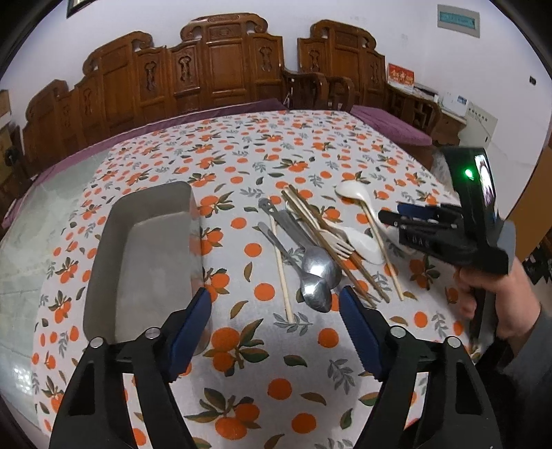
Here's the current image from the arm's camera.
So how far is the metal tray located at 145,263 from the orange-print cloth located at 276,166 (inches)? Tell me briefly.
Looks like 10.9 inches.

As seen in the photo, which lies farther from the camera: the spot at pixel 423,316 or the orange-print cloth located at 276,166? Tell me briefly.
The orange-print cloth located at 276,166 lies farther out.

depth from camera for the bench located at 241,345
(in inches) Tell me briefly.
The depth is 7.0 inches.

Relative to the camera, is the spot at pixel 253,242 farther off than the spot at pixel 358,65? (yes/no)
no

